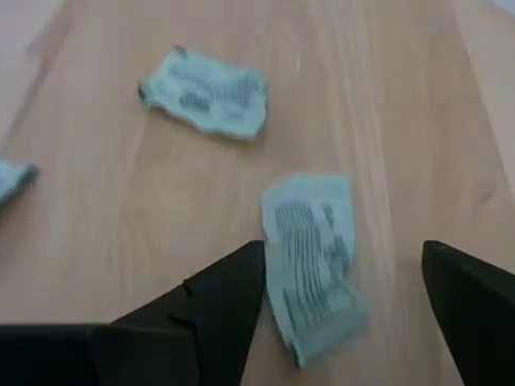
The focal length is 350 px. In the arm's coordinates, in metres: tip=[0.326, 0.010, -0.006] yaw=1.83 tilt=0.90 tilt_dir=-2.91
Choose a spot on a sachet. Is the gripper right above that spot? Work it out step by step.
Sachet: at (311, 266)
Going straight down, the gripper lands at: (339, 260)
Error right in the image ≈ -0.009 m
Error up in the image ≈ -0.002 m
Image right, in the arm's axes = (cos(yaw), sin(yaw)) = (cos(1.83), sin(1.83)) = (-0.256, 0.967)
Image up, in the arm's axes = (-sin(yaw), cos(yaw)) = (-0.967, -0.256)
Move = error right × image right + error up × image up = -0.009 × (-0.256, 0.967) + (-0.002) × (-0.967, -0.256) = (0.004, -0.008) m
New position = tip + move = (0.326, 0.010) + (0.004, -0.008) = (0.330, 0.002) m
Length of the move = √(0.004² + (-0.008)²) = 0.009 m
Lined up (within 0.02 m)? 0.009 < 0.02, so yes
